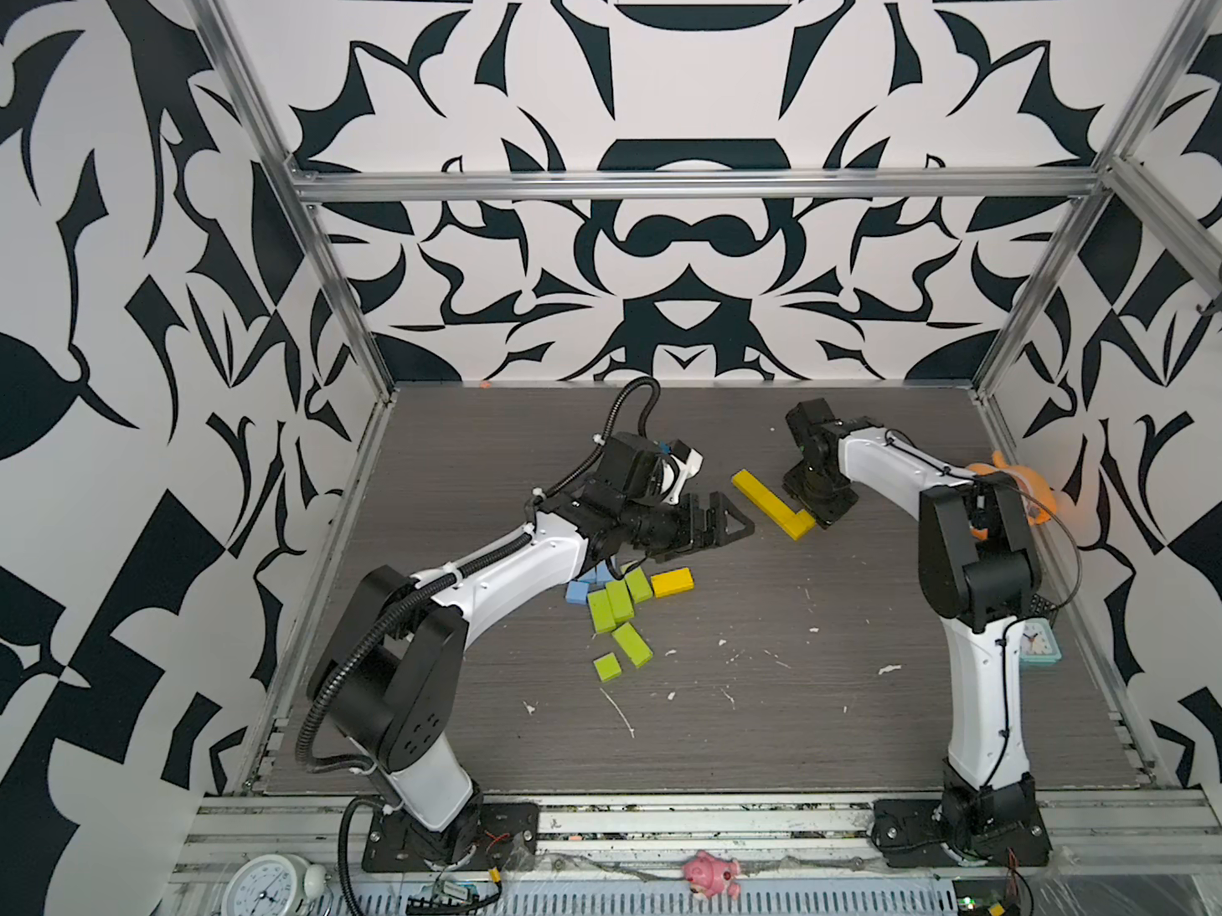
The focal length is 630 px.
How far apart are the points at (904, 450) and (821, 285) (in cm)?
48.9
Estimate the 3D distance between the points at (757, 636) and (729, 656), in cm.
5.5
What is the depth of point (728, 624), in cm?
92.6
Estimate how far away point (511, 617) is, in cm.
56.5
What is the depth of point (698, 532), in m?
0.75
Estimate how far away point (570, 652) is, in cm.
89.9
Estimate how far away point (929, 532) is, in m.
0.60
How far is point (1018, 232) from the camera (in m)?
1.02
